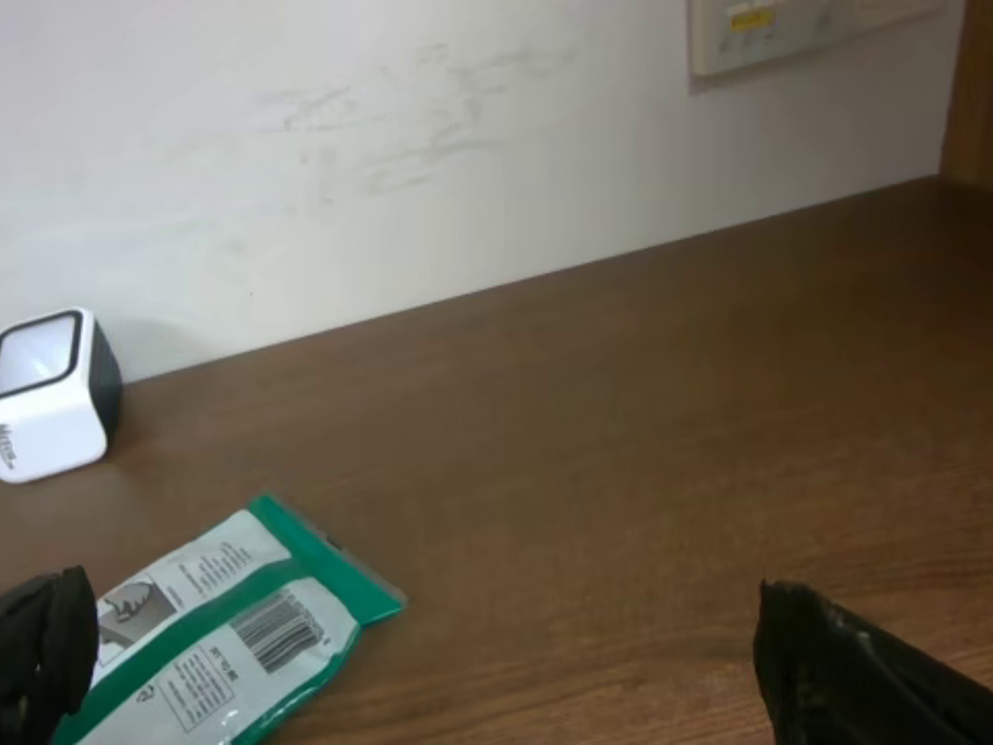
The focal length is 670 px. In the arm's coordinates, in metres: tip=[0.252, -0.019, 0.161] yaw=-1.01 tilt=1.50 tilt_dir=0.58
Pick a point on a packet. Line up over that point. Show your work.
Packet: pixel (230, 628)
Where the gripper would land: below the image
Error right in the image ≈ -0.124 m
Error up in the image ≈ 0.148 m
Image right, in the arm's axes = (cos(yaw), sin(yaw)) = (cos(-1.01), sin(-1.01)) = (0.532, -0.847)
Image up, in the arm's axes = (-sin(yaw), cos(yaw)) = (0.847, 0.532)
Move = error right × image right + error up × image up = -0.124 × (0.532, -0.847) + 0.148 × (0.847, 0.532) = (0.059, 0.184) m
Target = tip + move = (0.252, -0.019) + (0.059, 0.184) = (0.311, 0.165) m
Length of the move = √(0.059² + 0.184²) = 0.193 m
Lined up before moving (within 0.02 m)? 0.193 ≥ 0.02, so no
